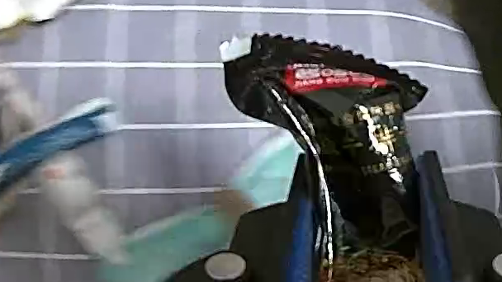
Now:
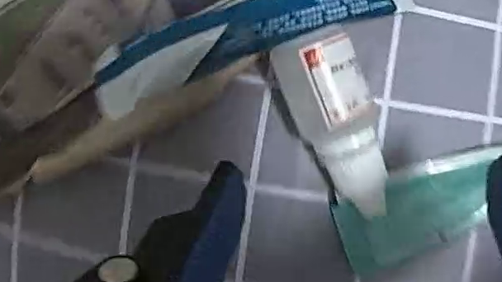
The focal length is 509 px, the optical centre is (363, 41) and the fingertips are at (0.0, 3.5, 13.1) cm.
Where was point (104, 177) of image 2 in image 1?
out of view
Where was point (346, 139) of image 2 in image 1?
[85, 219]
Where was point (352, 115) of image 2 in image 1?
[85, 204]
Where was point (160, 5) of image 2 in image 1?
out of view
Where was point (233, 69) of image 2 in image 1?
[17, 187]
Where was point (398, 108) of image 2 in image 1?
[126, 193]
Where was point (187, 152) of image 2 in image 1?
[7, 240]
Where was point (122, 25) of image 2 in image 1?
out of view
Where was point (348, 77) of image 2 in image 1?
[76, 182]
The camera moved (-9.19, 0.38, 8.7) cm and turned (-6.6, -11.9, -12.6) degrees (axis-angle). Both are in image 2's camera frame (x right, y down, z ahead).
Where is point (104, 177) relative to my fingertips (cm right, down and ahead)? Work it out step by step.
Match in image 1: out of view, so can't triangulate
Depth by eye ≈ 14.2 cm
Right of the camera ≈ -8.2 cm
Down from the camera ≈ 4.3 cm
From the fingertips = (right, down, depth) - fingertips = (-8.2, 4.3, 14.2) - (0.0, 3.5, 13.1) = (-8.2, 0.8, 1.1) cm
Between the fingers? no
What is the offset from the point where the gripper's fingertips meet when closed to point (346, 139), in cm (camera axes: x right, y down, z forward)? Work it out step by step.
Match in image 1: (85, 219)
Lens distortion: too large to triangulate
Depth by eye ≈ 14.9 cm
Right of the camera = (x - centre x) · depth / focal length = (346 - 363) · 14.9 / 509 = -0.5 cm
Down from the camera = (y - centre y) · depth / focal length = (139 - 41) · 14.9 / 509 = 2.9 cm
From the fingertips = (right, down, depth) - fingertips = (-0.5, 2.9, 14.9) - (0.0, 3.5, 13.1) = (-0.5, -0.6, 1.8) cm
Between the fingers? no
